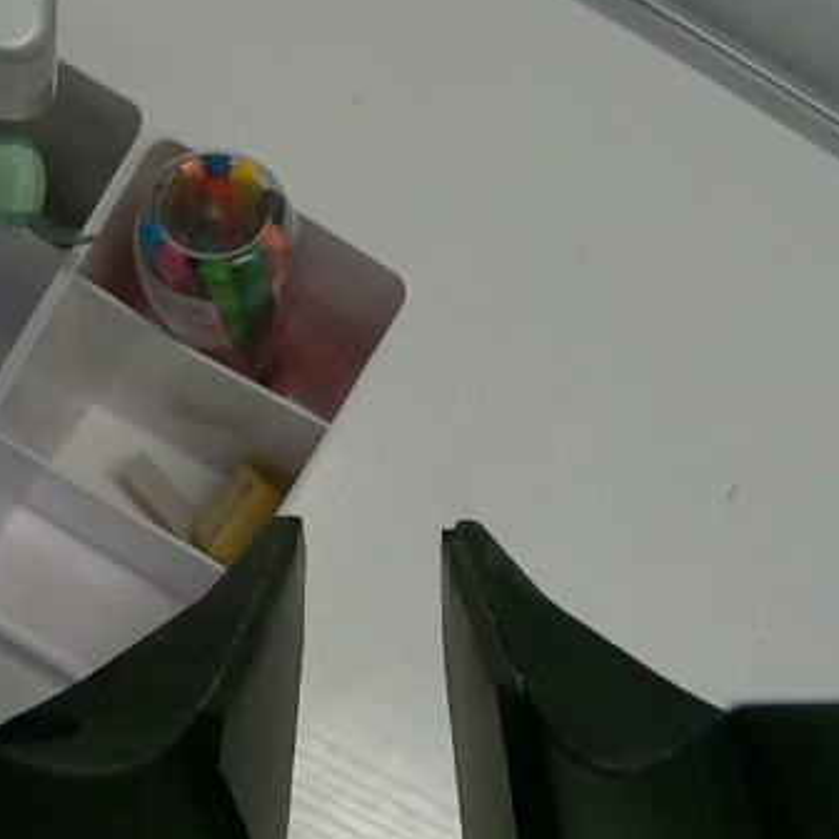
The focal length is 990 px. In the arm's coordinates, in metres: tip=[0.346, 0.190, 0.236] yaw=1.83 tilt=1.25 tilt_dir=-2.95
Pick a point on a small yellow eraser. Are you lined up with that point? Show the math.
Small yellow eraser: pixel (230, 523)
Where the gripper would land if lowered straight down: (247, 694)
Gap right in the picture: about -0.012 m
Gap up in the picture: about 0.054 m
Picture right, in the arm's axes = (cos(yaw), sin(yaw)) = (cos(1.83), sin(1.83)) = (-0.256, 0.967)
Picture up, in the arm's axes = (-sin(yaw), cos(yaw)) = (-0.967, -0.256)
Move = gap right * picture right + gap up * picture up = -0.012 * (-0.256, 0.967) + 0.054 * (-0.967, -0.256) = (-0.049, -0.025) m
Target = tip + move = (0.346, 0.190) + (-0.049, -0.025) = (0.297, 0.165) m
Distance to move = sqrt((-0.049)^2 + (-0.025)^2) = 0.055 m
Lined up (within 0.02 m)? 0.055 >= 0.02, so no
